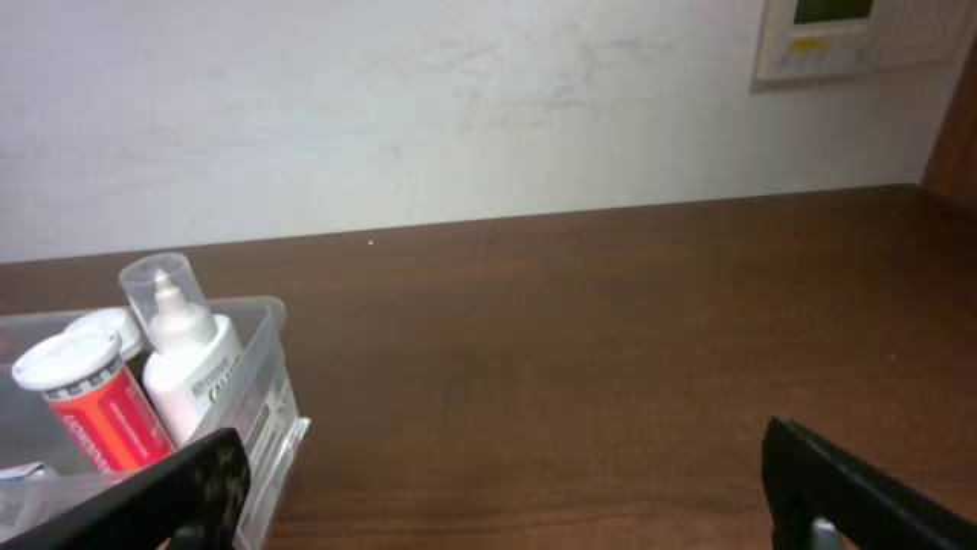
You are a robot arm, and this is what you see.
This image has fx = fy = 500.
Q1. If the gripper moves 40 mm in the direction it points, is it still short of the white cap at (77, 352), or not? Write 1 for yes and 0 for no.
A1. 1

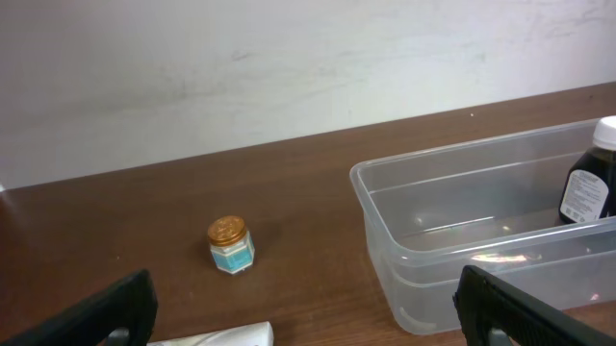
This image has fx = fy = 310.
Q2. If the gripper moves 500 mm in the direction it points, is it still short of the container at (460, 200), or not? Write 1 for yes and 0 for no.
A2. 0

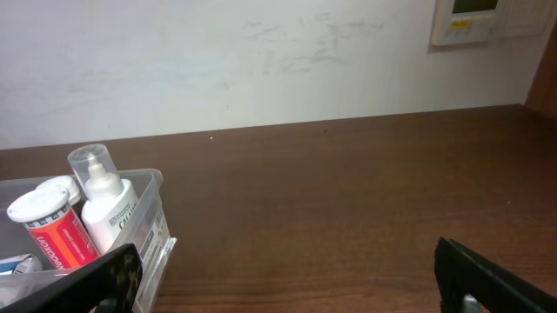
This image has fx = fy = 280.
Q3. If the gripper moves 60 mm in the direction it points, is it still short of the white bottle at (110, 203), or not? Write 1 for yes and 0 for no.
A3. 1

